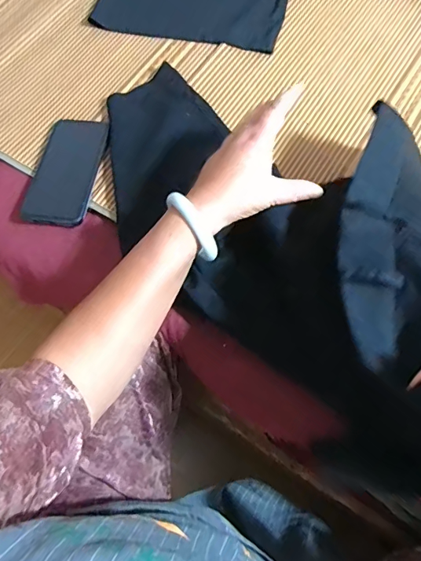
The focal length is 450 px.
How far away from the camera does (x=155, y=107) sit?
1.979ft

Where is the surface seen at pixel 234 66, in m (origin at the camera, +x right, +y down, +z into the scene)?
(0.034, -0.304, 0.637)

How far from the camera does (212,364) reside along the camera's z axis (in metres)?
0.50

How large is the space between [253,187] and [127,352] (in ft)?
0.64

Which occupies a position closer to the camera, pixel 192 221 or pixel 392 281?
pixel 392 281

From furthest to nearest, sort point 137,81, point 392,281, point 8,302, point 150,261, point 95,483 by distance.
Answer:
point 8,302, point 137,81, point 95,483, point 150,261, point 392,281

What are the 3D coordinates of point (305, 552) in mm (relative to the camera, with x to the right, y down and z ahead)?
(108, 307, 506)

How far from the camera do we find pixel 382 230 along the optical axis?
0.38 m

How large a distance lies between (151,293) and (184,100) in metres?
0.31

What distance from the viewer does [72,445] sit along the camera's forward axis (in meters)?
0.37

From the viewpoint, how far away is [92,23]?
0.69 meters

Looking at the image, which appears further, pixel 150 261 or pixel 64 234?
pixel 64 234

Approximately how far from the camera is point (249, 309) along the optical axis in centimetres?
48.2

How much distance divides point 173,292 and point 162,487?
0.789ft

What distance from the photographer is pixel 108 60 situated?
0.66 meters

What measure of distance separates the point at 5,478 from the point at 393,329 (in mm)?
295

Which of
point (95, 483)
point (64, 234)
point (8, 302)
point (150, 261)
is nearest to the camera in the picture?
point (150, 261)

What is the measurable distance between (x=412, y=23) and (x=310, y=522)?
0.72 meters

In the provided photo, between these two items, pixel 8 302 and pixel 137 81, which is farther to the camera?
pixel 8 302

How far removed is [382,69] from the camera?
634 mm

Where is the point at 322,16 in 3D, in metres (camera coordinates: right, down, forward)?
(0.169, -0.399, 0.676)

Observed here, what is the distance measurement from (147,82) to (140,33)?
0.11 meters

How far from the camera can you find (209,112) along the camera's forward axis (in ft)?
1.95
